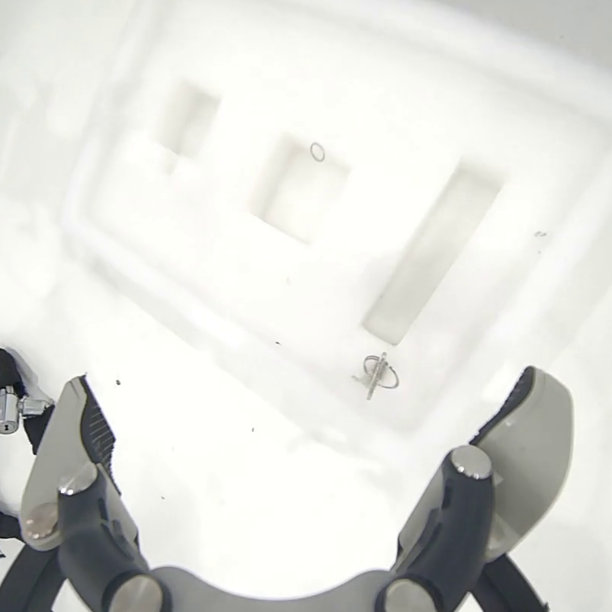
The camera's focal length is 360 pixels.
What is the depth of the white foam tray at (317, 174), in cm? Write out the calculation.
Actual size ≈ 24.7 cm
Edges: (252, 388), (432, 4)
Size in the image = sqrt((432 - 252)^2 + (388 - 4)^2) = 424 px
Distance = focal length * actual size / size in the image = 360 * 24.7 / 424 = 21.0 cm
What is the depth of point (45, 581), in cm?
7.7
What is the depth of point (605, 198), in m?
0.155
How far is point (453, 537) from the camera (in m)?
0.070
